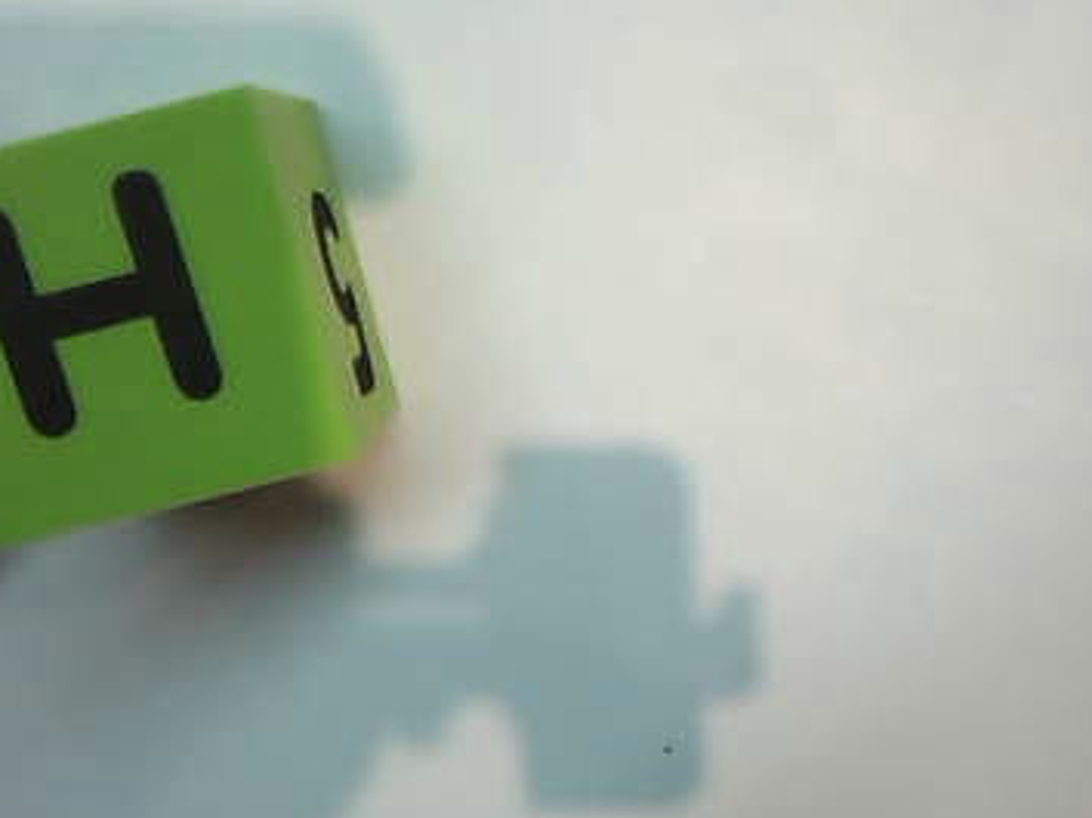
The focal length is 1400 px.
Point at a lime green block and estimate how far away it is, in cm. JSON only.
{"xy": [140, 294], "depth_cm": 18.4}
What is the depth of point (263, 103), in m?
0.187
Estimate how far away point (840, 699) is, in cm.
24.8
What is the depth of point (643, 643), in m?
0.246
